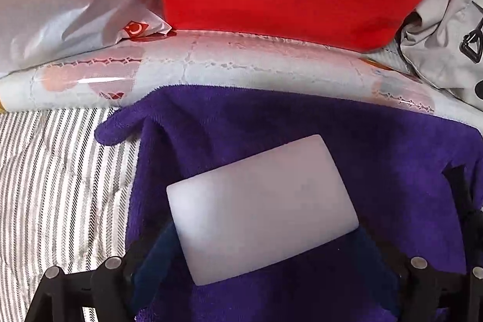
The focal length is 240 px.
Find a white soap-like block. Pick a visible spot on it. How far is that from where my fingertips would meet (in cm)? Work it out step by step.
Where the fingertips would meet: pixel (265, 211), depth ~ 13.1 cm
White soap-like block: pixel (251, 213), depth ~ 10.1 cm
Forward = object depth - fingertip depth = 10.1 - 13.1 = -3.0 cm
Right of the fingertips ~ -0.6 cm
Down from the fingertips ~ -0.7 cm
Straight-line distance = sqrt(forward**2 + right**2 + down**2) = sqrt((-3.0)**2 + (-0.6)**2 + (-0.7)**2) = 3.1 cm
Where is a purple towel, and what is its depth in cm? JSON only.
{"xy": [303, 319], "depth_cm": 12.4}
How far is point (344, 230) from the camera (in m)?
0.097
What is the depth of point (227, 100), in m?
0.131
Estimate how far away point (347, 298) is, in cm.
13.5
